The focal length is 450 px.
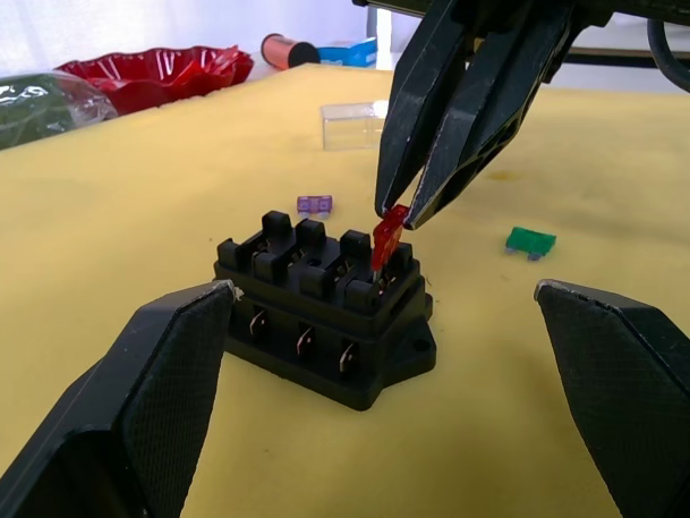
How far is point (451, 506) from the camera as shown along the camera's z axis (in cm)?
10.3

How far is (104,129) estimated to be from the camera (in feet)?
1.342

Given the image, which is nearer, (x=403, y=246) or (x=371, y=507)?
(x=371, y=507)

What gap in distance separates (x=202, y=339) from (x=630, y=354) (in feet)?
0.238

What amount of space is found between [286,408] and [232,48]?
1.934 feet

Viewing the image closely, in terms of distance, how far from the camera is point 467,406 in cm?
12.9

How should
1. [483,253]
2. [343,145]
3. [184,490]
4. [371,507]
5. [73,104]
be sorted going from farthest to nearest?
[73,104] > [343,145] > [483,253] > [371,507] > [184,490]

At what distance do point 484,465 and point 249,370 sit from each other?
0.077m

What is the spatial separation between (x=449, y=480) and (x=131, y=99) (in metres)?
0.467

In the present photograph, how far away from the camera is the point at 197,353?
79 mm

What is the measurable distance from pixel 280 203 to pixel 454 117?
0.156 meters

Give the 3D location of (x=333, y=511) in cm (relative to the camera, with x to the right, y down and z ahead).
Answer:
(-0.3, 5.9, 10.5)

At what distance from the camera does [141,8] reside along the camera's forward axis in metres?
0.740

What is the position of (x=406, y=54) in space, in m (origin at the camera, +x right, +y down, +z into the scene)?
(0.017, -0.057, 0.123)

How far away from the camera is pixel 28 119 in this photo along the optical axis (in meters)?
0.380

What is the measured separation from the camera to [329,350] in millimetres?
138

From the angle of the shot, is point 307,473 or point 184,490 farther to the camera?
point 307,473

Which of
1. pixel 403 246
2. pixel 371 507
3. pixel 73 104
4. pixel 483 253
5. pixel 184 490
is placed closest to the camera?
pixel 184 490

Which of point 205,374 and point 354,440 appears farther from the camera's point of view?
point 354,440

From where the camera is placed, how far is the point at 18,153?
1.191 feet

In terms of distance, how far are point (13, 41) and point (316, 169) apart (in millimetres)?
598

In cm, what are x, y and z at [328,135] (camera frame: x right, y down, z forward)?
(-1.3, -8.9, 31.9)

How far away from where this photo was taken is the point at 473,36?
0.411ft
